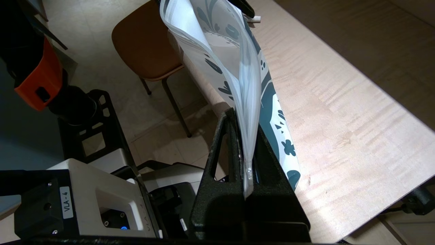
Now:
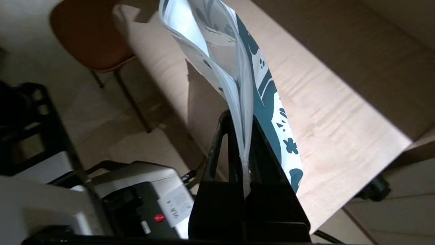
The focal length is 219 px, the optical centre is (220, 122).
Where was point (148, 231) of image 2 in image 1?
[185, 228]
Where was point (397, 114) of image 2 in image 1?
out of view
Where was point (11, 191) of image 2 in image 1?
[89, 175]
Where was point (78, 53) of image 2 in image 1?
[133, 64]
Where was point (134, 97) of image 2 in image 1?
[177, 103]
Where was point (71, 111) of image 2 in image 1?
[123, 115]
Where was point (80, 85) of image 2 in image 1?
[131, 92]
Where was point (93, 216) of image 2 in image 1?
[143, 206]
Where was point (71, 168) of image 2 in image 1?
[126, 163]
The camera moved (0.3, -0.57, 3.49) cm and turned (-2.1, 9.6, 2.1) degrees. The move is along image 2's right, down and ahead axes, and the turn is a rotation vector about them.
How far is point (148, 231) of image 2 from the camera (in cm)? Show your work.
Match in image 1: (185, 228)
Lens distortion: small
Corrected for the turn = (185, 228) rotated by (2.1, -9.6, -2.1) degrees = (151, 224)
Parallax in y = 224 - 231 = -7 px, too small to triangulate
Depth by eye ≈ 71.1 cm
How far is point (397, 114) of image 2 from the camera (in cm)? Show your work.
Match in image 1: out of view, so can't triangulate
Depth by eye ≈ 29.2 cm
